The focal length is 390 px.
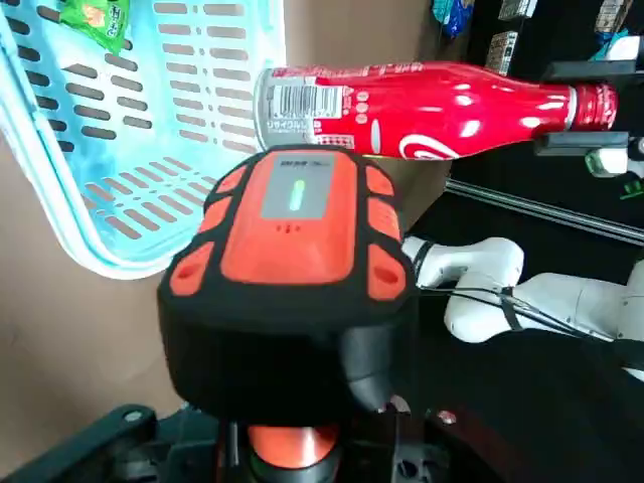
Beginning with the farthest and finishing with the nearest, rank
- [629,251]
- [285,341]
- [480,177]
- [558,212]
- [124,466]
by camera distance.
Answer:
1. [480,177]
2. [558,212]
3. [629,251]
4. [124,466]
5. [285,341]

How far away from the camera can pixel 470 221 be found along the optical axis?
1372mm

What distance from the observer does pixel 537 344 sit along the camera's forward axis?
34.94 inches

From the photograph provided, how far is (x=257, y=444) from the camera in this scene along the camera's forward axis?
3.72 inches

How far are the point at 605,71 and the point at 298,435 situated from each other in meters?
0.300

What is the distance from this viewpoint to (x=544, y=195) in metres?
1.311

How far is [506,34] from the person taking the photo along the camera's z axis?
3.018 feet

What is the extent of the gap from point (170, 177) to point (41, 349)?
0.259 metres

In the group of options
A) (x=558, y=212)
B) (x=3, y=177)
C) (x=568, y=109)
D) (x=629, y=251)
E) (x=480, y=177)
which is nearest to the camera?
(x=568, y=109)

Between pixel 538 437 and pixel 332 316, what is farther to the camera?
pixel 538 437

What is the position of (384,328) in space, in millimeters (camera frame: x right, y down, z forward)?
(11, 15, 72)

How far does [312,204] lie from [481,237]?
52.44 inches

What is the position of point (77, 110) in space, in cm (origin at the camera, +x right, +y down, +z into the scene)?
(-25.7, -14.3, 40.4)

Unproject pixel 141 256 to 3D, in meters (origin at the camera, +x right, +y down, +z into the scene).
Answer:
(-0.151, 0.007, 0.322)

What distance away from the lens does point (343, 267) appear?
0.081m

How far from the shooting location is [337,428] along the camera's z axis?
97 mm

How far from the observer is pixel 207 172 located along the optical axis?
0.451 m

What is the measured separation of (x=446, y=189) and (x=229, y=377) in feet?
4.990

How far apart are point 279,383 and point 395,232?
0.146 ft

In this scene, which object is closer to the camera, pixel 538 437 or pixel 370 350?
pixel 370 350

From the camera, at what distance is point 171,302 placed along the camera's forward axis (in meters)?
0.076

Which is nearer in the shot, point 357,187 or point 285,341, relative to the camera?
point 285,341

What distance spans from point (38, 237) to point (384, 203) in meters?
0.451
